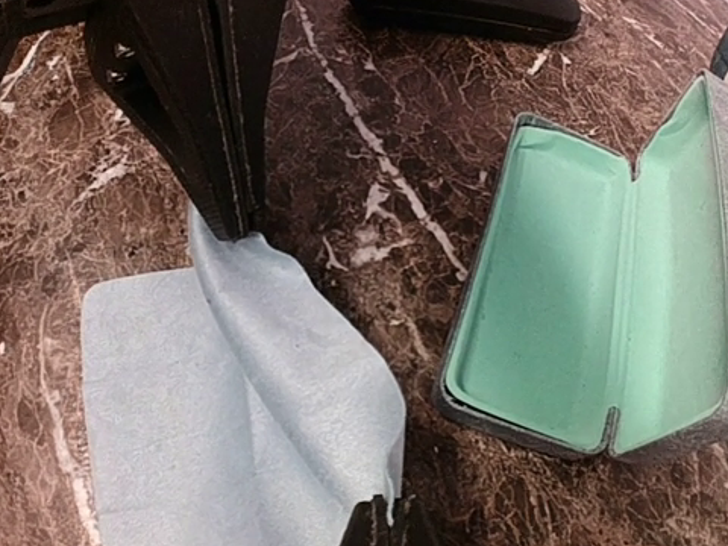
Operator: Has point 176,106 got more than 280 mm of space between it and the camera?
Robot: No
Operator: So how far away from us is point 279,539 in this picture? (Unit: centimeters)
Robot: 14.6 cm
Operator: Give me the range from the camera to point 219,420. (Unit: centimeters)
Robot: 16.8 cm
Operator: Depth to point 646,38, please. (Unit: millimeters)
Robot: 355 mm
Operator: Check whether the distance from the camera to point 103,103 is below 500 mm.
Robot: Yes
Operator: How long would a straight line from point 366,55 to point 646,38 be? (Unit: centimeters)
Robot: 25.3 cm
